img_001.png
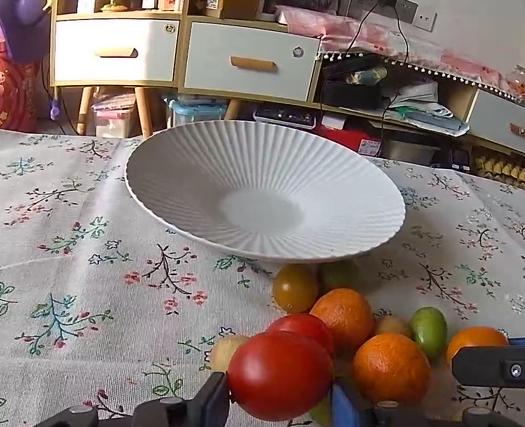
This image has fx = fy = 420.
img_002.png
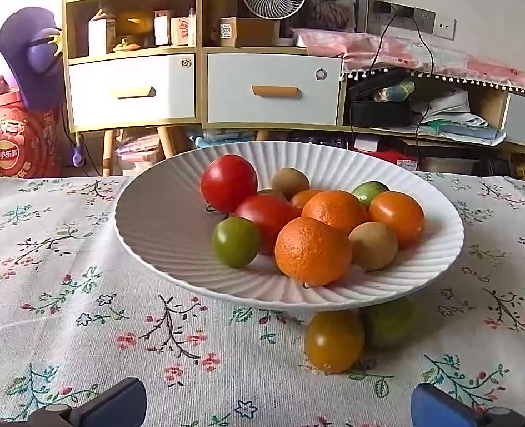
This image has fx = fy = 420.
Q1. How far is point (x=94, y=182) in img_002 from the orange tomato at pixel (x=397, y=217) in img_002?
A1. Roughly 28.4 cm.

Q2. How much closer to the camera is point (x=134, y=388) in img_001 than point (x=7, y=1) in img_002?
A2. 95.0 cm.

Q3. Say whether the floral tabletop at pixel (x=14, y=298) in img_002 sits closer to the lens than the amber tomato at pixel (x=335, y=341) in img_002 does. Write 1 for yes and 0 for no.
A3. 0

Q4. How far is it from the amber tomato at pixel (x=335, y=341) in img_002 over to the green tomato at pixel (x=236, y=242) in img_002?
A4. Roughly 7.6 cm.

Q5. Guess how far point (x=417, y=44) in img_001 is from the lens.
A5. Roughly 117.6 cm.

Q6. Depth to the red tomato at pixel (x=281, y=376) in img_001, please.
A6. Roughly 13.0 cm.

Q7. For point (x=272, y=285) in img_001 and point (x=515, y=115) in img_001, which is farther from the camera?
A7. Point (x=515, y=115) in img_001.

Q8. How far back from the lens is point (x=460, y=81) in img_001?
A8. Roughly 119.1 cm.

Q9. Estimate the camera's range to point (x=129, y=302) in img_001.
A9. Roughly 23.0 cm.

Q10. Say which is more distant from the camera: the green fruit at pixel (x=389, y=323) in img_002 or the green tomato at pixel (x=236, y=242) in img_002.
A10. The green tomato.

